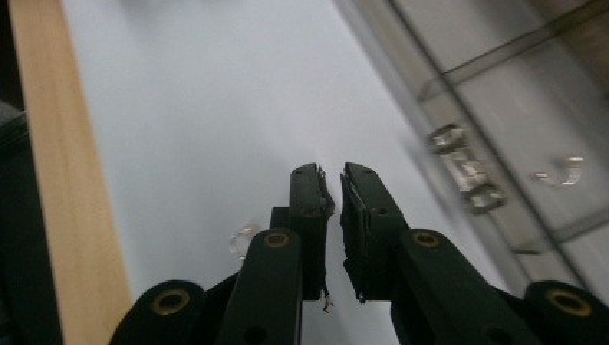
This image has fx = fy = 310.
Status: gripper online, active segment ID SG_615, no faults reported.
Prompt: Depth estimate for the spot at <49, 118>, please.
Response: 7.6 in

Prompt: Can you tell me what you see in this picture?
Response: I see my black gripper fingers over a white surface with a small shiny ring-like object on it, a clear compartmented box with a metal latch to the right, and a light wooden edge to the left.

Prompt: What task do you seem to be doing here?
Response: Probably sorting small shiny items into a box

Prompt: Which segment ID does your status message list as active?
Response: SG_615

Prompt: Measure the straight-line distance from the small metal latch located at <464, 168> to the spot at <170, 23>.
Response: 6.5 in

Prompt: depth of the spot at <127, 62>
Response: 6.6 in

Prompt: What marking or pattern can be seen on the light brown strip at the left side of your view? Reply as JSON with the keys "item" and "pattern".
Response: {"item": "light brown strip", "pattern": "wood grain"}

